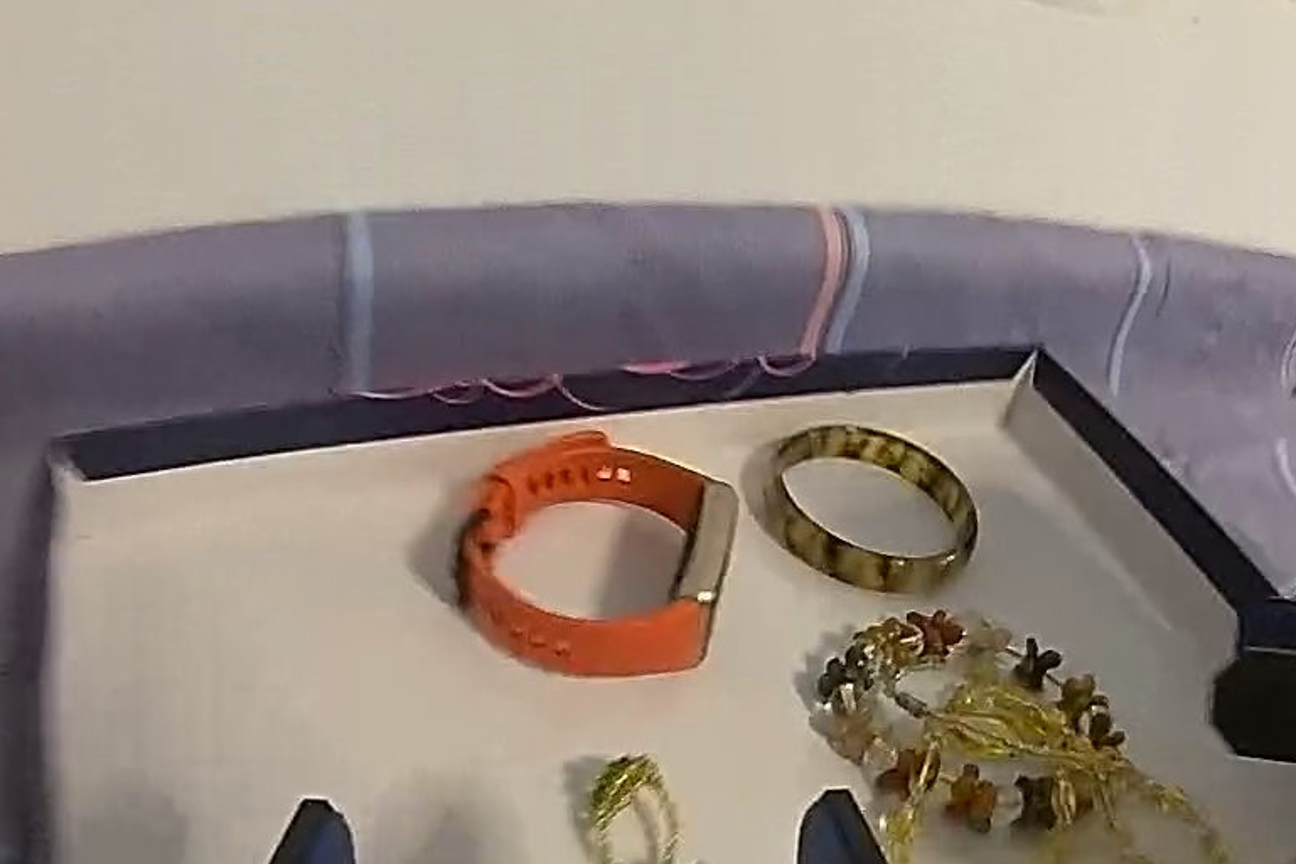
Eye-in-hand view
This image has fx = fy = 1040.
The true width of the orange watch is 6 cm.
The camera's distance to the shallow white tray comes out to 22 cm.
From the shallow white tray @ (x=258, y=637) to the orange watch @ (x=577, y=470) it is 9 cm.
